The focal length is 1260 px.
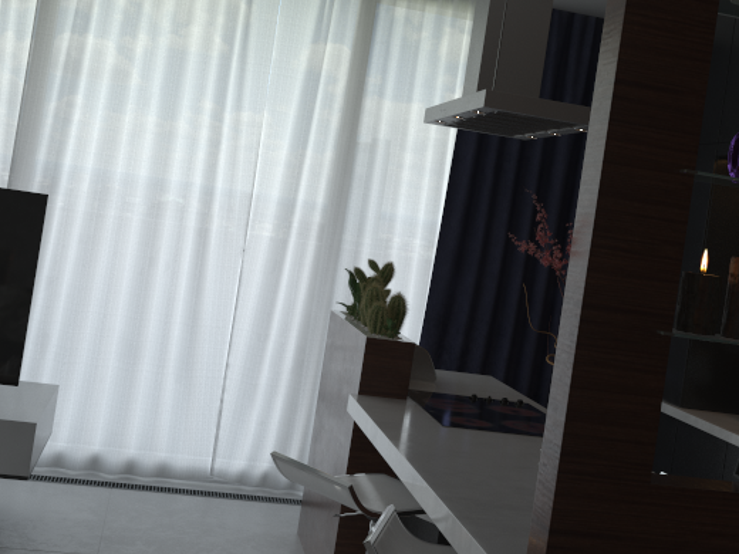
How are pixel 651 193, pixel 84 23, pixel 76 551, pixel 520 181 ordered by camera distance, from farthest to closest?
pixel 520 181
pixel 84 23
pixel 76 551
pixel 651 193

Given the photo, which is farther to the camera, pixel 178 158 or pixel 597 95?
pixel 178 158

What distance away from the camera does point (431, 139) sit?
623 cm

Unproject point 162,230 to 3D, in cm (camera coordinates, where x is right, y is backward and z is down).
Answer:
(-98, -606, -22)

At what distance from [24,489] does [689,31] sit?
4.23m

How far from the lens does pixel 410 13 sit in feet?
20.1

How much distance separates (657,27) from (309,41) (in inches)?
160

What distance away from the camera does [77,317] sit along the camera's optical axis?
598 centimetres

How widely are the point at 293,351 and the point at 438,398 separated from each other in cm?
172

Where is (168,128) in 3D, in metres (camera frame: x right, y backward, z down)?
(-0.94, -5.97, -0.70)

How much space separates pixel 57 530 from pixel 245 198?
71.2 inches

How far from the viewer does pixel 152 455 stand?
6.10 metres

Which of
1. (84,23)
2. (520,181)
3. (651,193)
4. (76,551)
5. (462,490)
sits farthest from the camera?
(520,181)

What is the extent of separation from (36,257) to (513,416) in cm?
182

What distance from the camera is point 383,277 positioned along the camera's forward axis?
16.3 ft

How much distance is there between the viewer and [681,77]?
7.22 ft

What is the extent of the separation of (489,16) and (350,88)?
4.97 ft

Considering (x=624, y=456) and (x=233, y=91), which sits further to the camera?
(x=233, y=91)

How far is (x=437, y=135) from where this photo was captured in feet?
20.4

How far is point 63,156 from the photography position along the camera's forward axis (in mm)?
5964

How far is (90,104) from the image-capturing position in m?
5.94

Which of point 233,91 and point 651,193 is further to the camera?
point 233,91

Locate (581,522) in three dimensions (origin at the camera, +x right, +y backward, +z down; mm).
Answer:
(376, -2226, 433)
